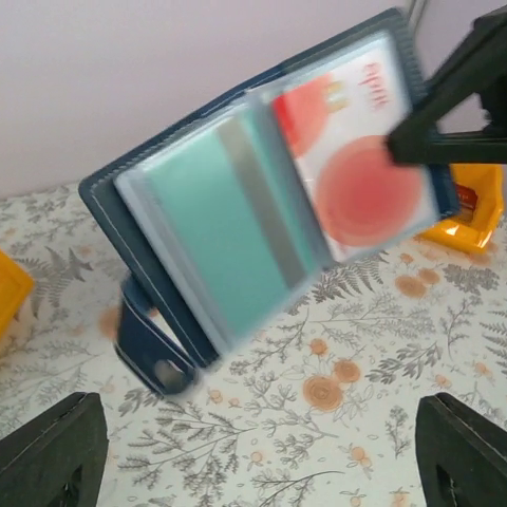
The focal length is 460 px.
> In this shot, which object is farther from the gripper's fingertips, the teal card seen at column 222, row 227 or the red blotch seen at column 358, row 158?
The red blotch.
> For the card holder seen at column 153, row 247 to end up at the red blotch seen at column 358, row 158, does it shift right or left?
Right.
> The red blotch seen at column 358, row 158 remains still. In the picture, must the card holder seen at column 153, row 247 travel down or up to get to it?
Up.
